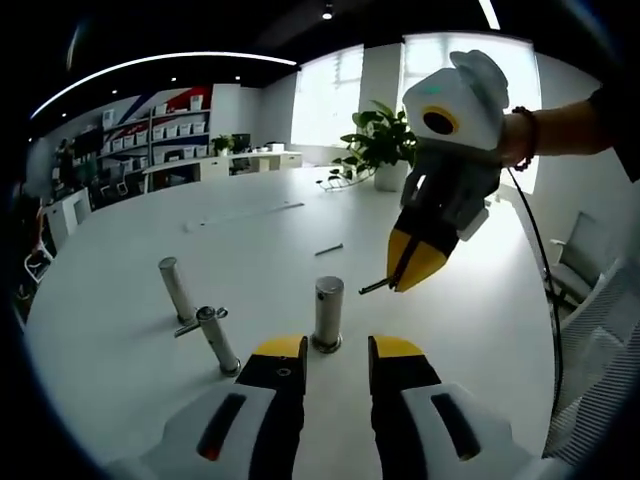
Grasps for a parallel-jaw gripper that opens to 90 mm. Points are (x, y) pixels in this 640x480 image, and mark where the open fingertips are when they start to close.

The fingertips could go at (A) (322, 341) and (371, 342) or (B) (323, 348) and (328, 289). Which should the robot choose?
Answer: B

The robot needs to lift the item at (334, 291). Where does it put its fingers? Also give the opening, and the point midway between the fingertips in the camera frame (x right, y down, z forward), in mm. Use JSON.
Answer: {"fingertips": [[299, 312], [353, 318]], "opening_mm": 41, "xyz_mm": [-4, 55, 153]}

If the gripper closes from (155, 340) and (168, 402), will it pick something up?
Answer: No

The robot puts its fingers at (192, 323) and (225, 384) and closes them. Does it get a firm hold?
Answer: Yes

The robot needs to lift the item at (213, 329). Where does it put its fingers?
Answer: [[167, 360], [255, 331]]

